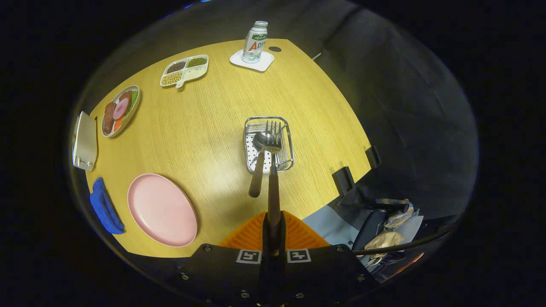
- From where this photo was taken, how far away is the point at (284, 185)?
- about 31.2 cm
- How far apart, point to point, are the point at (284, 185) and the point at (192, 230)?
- about 23.9 cm
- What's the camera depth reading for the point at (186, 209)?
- about 22.7 cm
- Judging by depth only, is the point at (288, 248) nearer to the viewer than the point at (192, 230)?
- yes
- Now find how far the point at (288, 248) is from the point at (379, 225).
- about 115.2 cm
